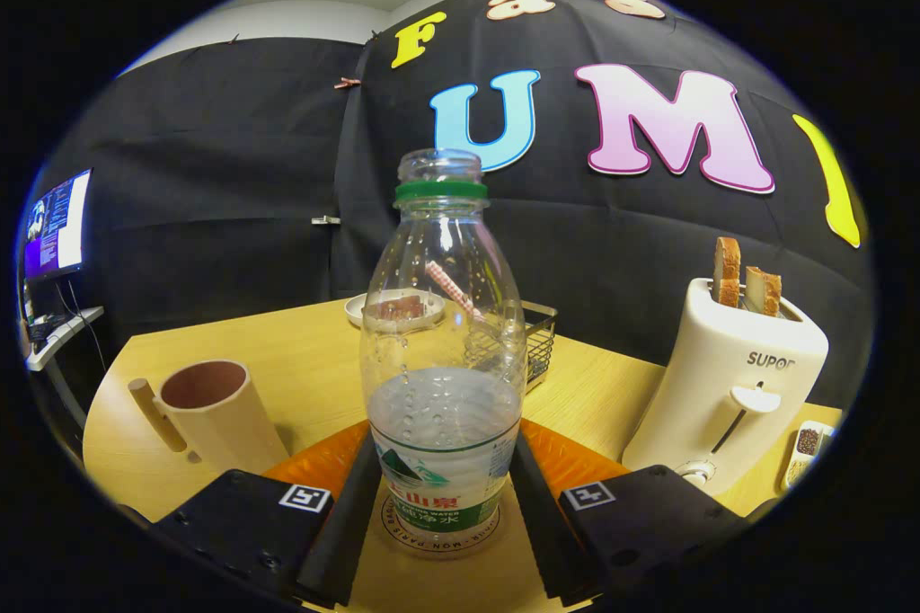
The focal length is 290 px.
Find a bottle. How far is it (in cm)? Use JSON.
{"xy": [445, 337], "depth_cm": 8.9}
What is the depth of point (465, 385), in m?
0.090
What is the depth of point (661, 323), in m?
0.380
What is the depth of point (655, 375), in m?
0.309
